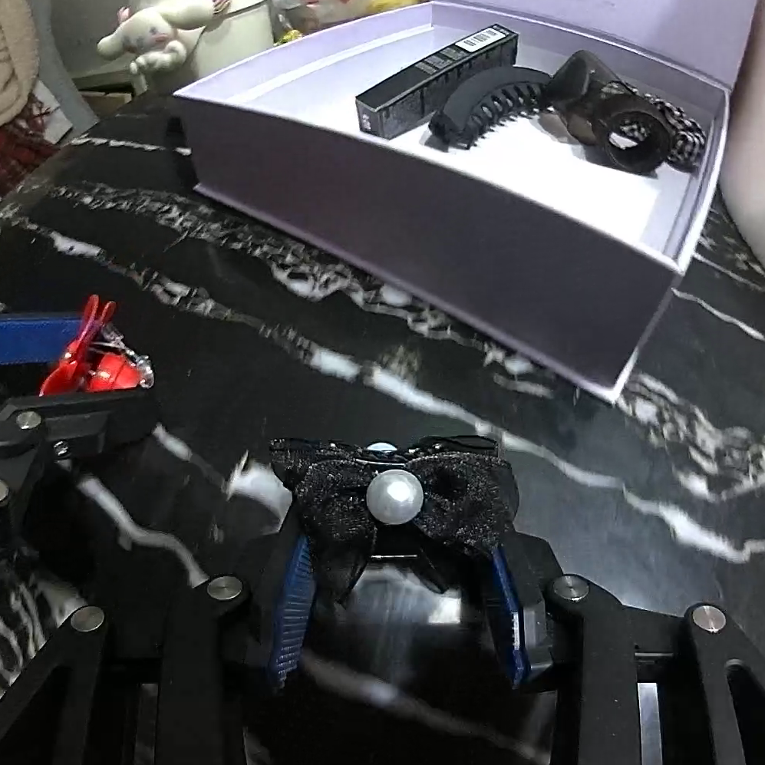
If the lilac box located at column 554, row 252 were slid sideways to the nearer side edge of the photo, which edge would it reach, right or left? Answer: right
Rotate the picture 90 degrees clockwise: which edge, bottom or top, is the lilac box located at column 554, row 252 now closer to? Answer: bottom
